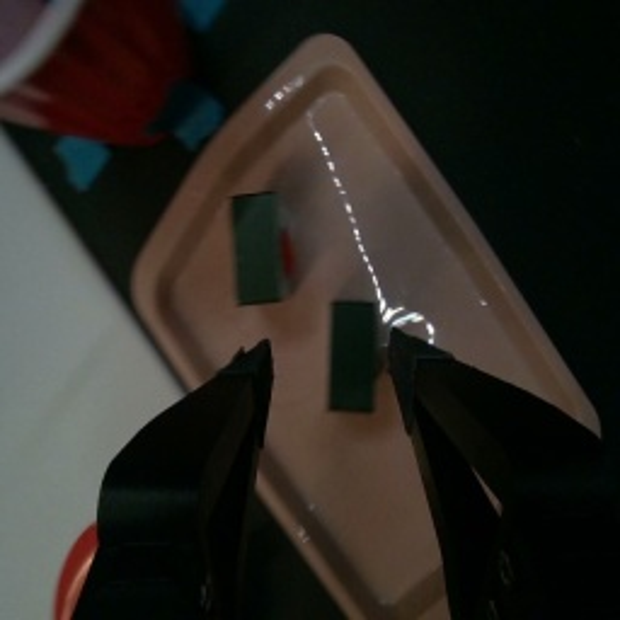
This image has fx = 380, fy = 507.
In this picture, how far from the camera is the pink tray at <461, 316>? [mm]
194 mm

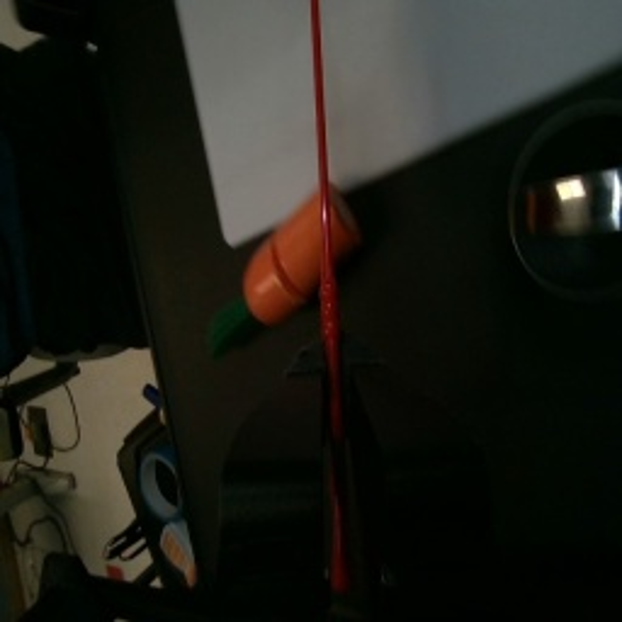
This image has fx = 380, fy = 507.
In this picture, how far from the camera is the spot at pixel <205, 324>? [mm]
293 mm

